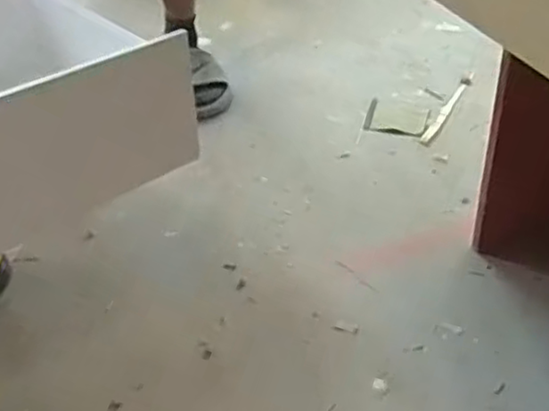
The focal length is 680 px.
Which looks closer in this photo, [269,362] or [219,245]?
[269,362]

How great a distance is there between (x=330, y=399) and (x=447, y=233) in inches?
15.58

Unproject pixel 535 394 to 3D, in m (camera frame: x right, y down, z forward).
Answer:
(0.347, 0.252, 0.876)

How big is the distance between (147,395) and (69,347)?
5.92 inches

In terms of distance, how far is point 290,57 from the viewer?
5.364 ft

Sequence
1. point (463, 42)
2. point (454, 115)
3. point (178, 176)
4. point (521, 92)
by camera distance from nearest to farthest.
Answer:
1. point (521, 92)
2. point (178, 176)
3. point (454, 115)
4. point (463, 42)

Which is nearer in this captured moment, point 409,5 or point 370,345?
point 370,345

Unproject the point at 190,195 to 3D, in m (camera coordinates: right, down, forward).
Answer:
(-0.148, -0.018, 1.239)

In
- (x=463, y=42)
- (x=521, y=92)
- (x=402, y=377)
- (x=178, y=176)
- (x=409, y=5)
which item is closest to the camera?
(x=402, y=377)

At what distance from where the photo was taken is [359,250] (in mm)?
1122

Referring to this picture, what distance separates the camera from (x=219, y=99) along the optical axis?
4.756 feet

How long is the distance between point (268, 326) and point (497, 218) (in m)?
0.408

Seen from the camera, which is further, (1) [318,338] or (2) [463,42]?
(2) [463,42]

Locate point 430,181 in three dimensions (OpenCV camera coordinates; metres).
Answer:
(0.289, -0.045, 1.247)

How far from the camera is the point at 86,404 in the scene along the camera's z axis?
909 mm

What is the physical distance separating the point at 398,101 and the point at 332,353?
68.9cm

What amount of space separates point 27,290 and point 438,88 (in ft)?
3.063

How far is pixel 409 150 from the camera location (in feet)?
4.315

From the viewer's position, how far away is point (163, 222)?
1183 mm

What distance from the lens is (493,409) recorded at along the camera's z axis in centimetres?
86.4

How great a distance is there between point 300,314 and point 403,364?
6.73 inches

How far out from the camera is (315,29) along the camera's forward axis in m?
1.758

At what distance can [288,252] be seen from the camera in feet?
3.671
